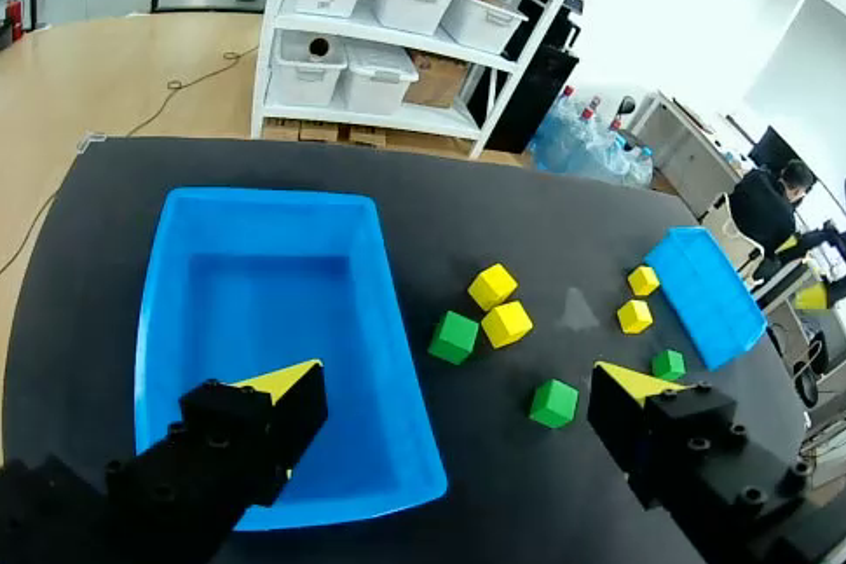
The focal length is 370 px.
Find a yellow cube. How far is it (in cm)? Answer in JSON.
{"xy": [506, 322], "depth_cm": 31.9}
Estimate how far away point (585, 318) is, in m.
0.402
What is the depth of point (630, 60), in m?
2.290
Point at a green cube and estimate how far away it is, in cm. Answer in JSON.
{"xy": [553, 400], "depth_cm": 27.9}
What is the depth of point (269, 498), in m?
0.057
